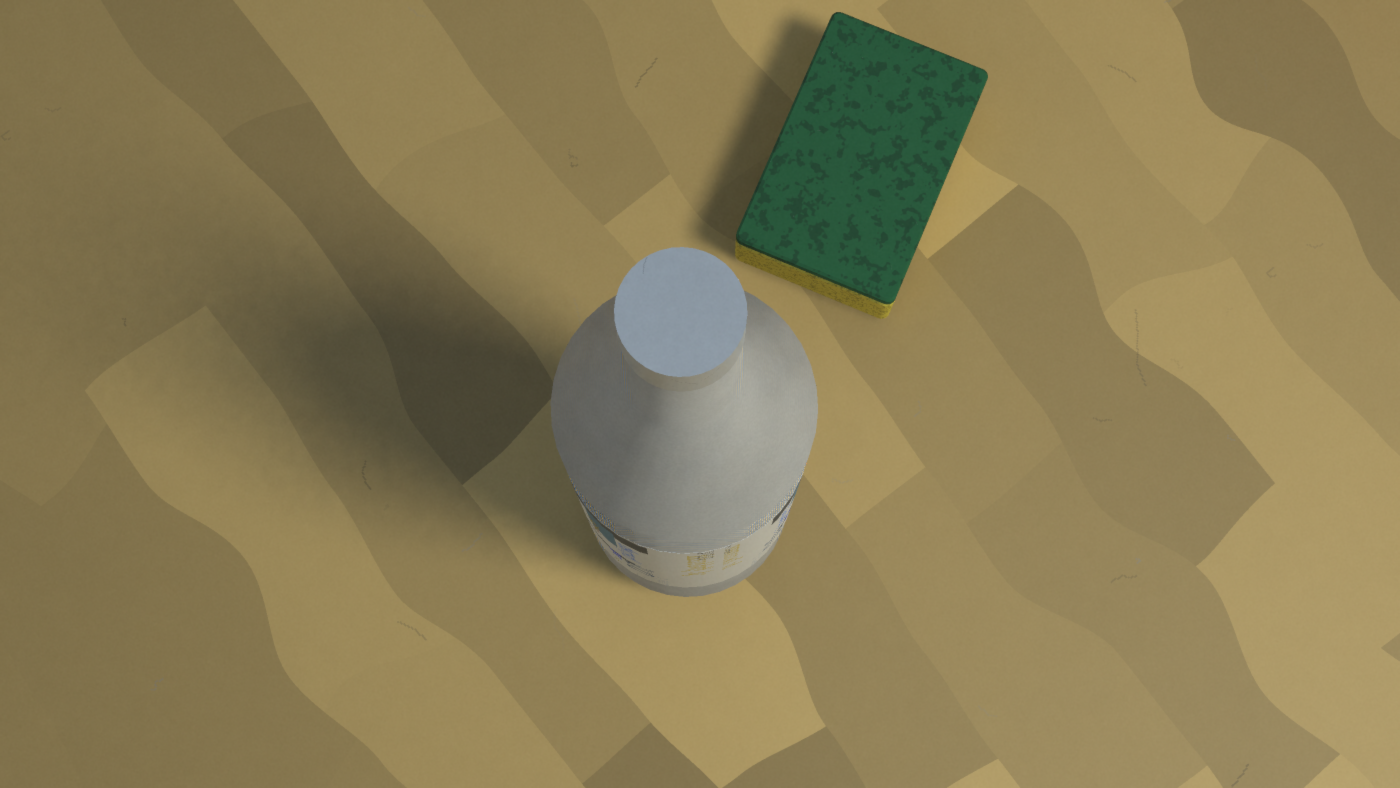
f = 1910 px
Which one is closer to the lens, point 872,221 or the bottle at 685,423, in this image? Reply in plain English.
Pretty sure it's the bottle at 685,423.
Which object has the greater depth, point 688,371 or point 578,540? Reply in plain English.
point 578,540
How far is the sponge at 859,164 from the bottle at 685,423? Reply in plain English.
Roughly 10.4 inches in a straight line.
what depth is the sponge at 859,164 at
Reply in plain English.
The depth is 28.3 inches.
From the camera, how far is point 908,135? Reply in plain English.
I'd say 28.4 inches.
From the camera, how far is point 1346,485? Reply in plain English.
Looks like 28.6 inches.
